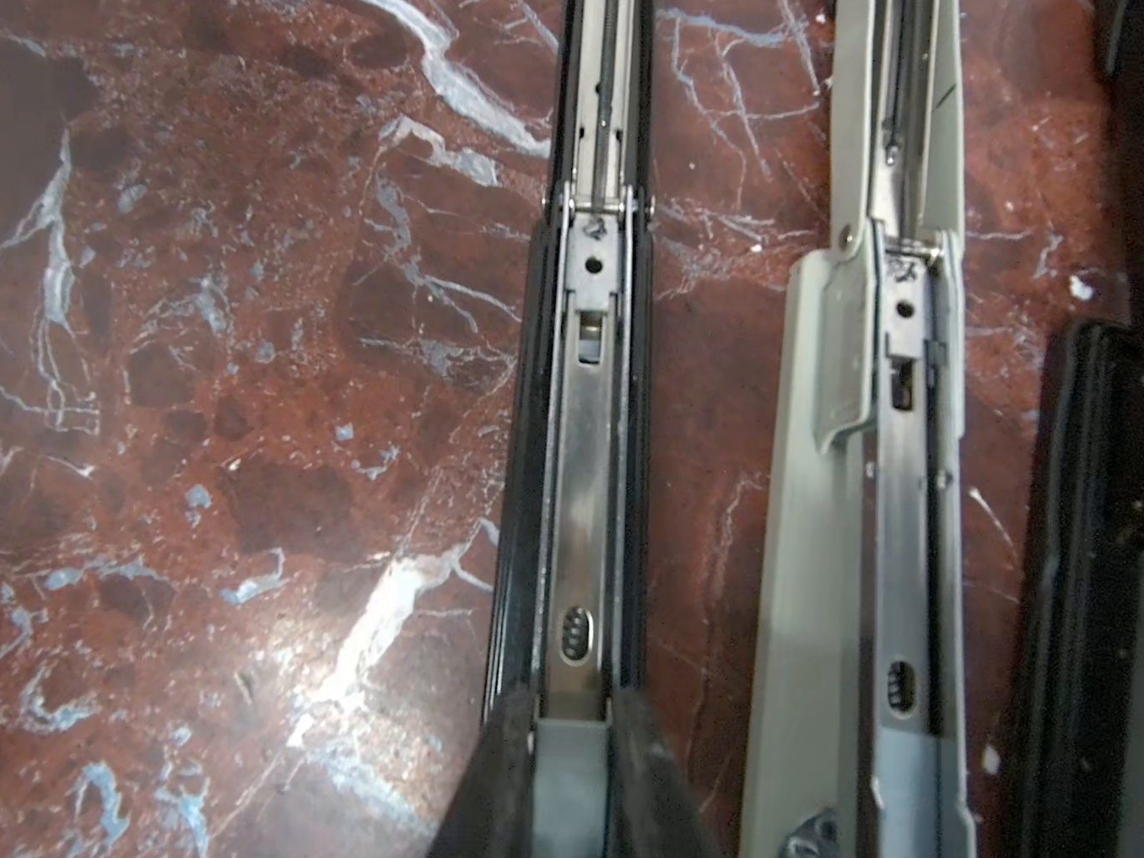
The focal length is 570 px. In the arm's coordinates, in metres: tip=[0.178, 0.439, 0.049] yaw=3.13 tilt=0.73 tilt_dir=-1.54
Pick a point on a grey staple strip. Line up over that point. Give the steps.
Grey staple strip: pixel (569, 764)
Going straight down, the gripper lands at: (557, 715)
Error right in the image ~ 0.002 m
Error up in the image ~ -0.005 m
Image right, in the arm's axes = (cos(yaw), sin(yaw)) = (cos(3.13), sin(3.13)) = (-1.000, 0.012)
Image up, in the arm's axes = (-sin(yaw), cos(yaw)) = (-0.012, -1.000)
Move = error right * image right + error up * image up = 0.002 * (-1.000, 0.012) + (-0.005) * (-0.012, -1.000) = (-0.002, 0.005) m
Goal = tip + move = (0.178, 0.439) + (-0.002, 0.005) = (0.176, 0.444) m
Distance to move = sqrt((-0.002)**2 + 0.005**2) = 0.005 m
Lined up before moving (within 0.02 m)? 0.005 < 0.02, so yes
